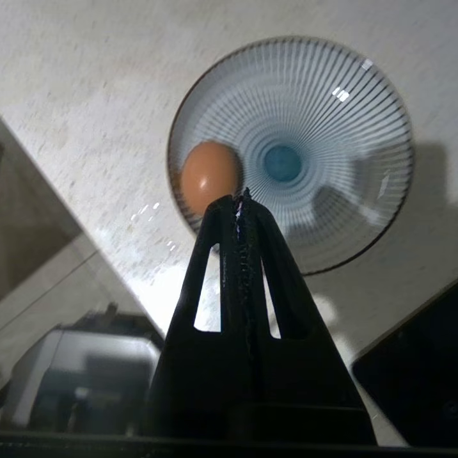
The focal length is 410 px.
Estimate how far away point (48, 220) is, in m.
1.231
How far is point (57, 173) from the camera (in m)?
0.371
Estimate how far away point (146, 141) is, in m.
0.360
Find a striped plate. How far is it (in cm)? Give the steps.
Position in the image: (348, 116)
Endpoints: (181, 104), (407, 192)
Size in the image = sqrt((407 - 181)**2 + (192 - 104)**2) = 243 px
True size ~ 18.3 cm
Distance = focal length * true size / size in the image = 410 * 18.3 / 243 = 30.9 cm
